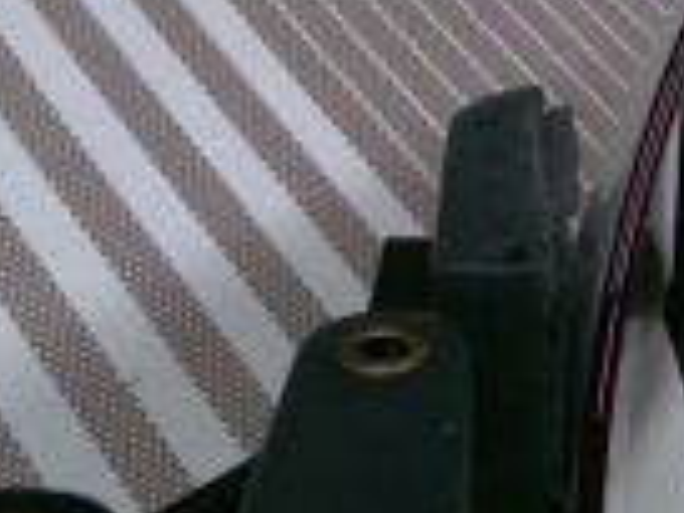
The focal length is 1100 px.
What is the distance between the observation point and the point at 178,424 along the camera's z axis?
0.769 ft

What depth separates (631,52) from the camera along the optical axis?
1.066ft

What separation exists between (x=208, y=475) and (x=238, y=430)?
1.1 centimetres

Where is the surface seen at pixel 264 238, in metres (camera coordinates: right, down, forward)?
(-0.017, -0.005, 0.262)

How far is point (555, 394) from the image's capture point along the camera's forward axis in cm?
8.1

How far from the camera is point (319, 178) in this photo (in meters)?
0.273

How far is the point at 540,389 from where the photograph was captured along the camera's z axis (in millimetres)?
79

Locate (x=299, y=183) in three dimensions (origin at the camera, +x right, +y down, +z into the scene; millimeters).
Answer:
(-10, -18, 272)

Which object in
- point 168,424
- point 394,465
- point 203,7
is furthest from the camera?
point 203,7

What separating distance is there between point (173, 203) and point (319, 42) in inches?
2.61

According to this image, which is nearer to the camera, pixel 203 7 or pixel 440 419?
pixel 440 419

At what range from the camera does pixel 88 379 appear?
0.772ft

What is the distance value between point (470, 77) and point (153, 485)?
141 millimetres

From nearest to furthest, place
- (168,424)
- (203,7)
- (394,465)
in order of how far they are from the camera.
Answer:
(394,465)
(168,424)
(203,7)

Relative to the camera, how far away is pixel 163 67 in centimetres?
28.0

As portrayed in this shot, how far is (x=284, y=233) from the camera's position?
10.37 inches

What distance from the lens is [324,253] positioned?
0.263m

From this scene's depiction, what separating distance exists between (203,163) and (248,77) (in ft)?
0.100

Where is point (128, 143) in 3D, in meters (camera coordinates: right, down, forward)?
(-0.049, -0.027, 0.267)

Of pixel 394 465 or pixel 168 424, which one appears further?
pixel 168 424

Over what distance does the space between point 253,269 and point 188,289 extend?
16 millimetres

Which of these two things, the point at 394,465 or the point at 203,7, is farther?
the point at 203,7

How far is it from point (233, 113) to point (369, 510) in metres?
0.225
